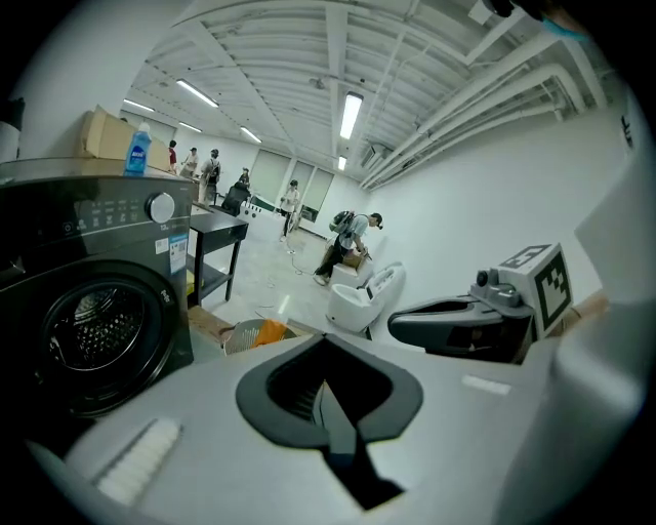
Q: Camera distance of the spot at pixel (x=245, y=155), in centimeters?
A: 413.4 cm
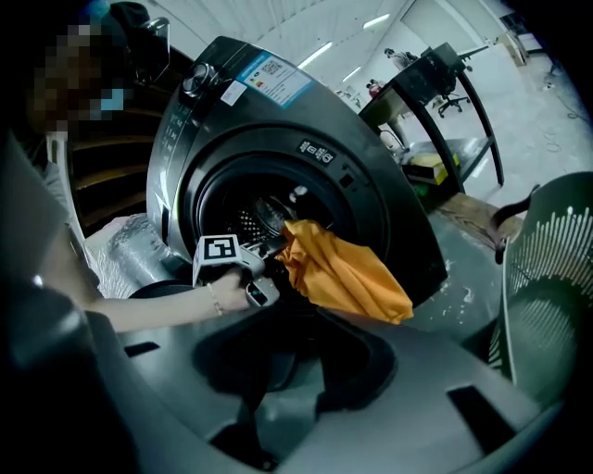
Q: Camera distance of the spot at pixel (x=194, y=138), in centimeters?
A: 18.1 cm
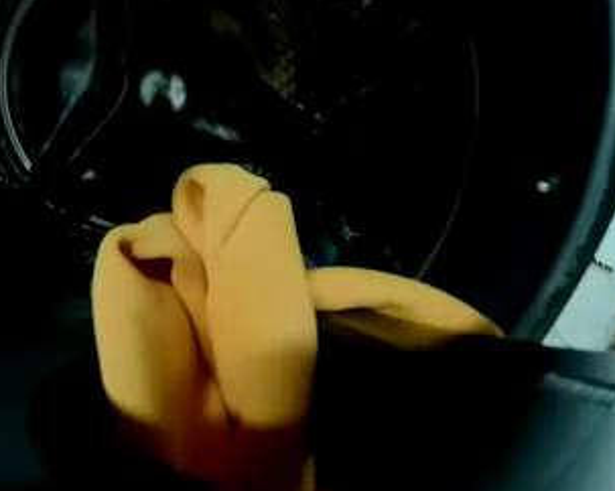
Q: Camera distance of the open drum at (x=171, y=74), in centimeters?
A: 38.5 cm
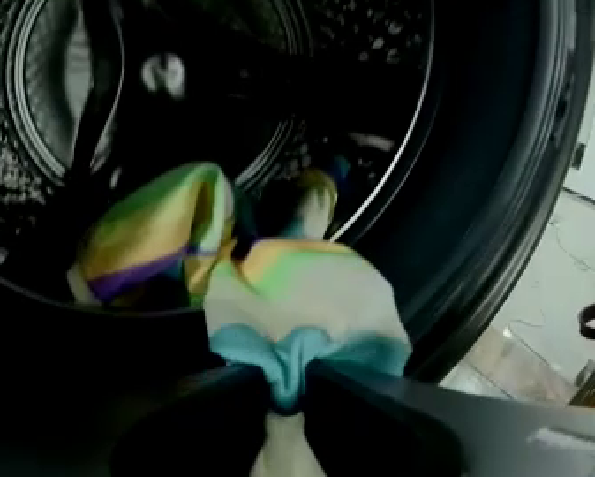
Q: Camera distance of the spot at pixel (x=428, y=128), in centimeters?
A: 17.5 cm
